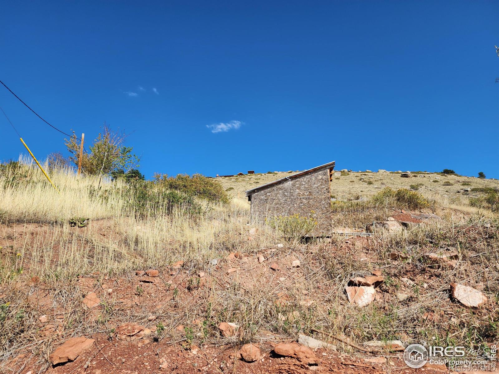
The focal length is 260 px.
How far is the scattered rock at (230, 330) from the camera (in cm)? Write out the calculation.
Edges: (218, 327), (239, 327)
True span ~ 25.9 cm
Apparent span = 239 - 218 = 21 px
Distance = focal length * true span / apparent span = 260 * 25.9 / 21 = 320.7 cm
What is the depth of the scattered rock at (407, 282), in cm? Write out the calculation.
Edges: (401, 278), (414, 285)
True span ~ 25.9 cm
Apparent span = sqrt((414 - 401)**2 + (285 - 278)**2) = 15 px
Distance = focal length * true span / apparent span = 260 * 25.9 / 15 = 448.9 cm
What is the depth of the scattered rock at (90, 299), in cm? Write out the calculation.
Edges: (84, 303), (95, 293)
True span ~ 24.5 cm
Apparent span = sqrt((95 - 84)**2 + (303 - 293)**2) = 15 px
Distance = focal length * true span / apparent span = 260 * 24.5 / 15 = 424.7 cm
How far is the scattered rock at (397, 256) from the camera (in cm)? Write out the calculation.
Edges: (389, 256), (407, 256)
True span ~ 35.6 cm
Apparent span = 407 - 389 = 18 px
Distance = focal length * true span / apparent span = 260 * 35.6 / 18 = 514.2 cm
